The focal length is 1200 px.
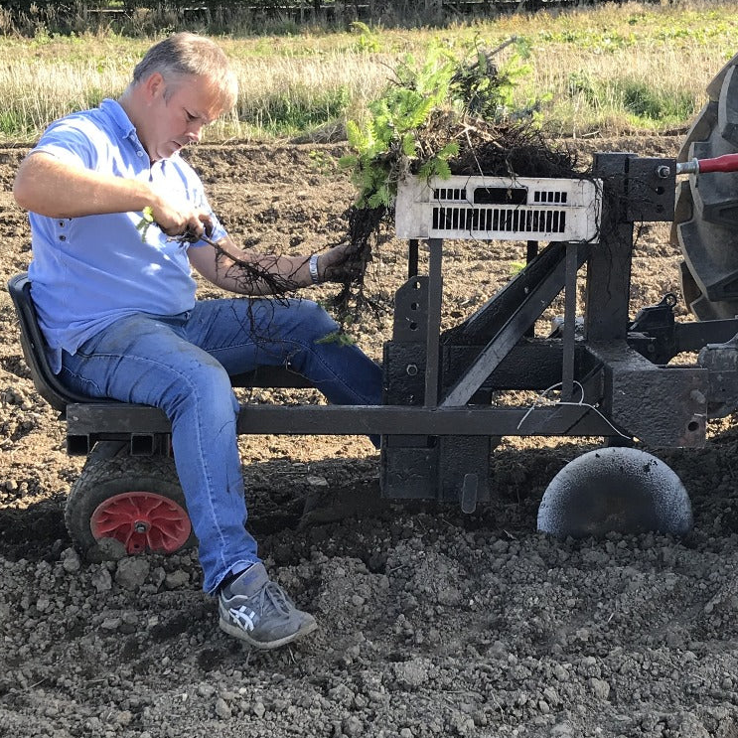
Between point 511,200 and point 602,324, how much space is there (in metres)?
0.60

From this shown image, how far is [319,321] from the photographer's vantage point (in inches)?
163

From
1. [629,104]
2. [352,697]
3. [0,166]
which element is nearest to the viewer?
[352,697]

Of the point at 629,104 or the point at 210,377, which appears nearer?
the point at 210,377

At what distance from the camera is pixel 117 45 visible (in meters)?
20.7

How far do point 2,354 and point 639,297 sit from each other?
3.26 meters

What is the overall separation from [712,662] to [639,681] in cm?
22

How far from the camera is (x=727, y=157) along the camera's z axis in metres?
3.55

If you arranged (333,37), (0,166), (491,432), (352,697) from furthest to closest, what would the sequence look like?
(333,37), (0,166), (491,432), (352,697)

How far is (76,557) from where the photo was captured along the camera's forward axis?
12.5 ft

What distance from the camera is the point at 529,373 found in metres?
3.96

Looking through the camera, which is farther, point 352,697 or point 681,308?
point 681,308

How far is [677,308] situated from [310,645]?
3.59 metres

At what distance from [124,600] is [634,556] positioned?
1577mm

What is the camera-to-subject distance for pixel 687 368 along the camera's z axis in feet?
11.6

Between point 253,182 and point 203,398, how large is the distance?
540cm

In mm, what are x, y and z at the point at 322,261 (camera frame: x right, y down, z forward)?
(-156, -358, 4025)

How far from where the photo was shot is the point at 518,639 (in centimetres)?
338

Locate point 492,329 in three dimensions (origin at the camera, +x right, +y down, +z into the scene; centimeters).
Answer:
(40, -13, 396)

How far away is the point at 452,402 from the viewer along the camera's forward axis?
3647mm

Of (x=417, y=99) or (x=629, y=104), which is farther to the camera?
(x=629, y=104)

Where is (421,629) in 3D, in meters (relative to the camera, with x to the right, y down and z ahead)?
(0.15, 0.75, 3.45)

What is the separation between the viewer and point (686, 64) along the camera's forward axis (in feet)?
38.8
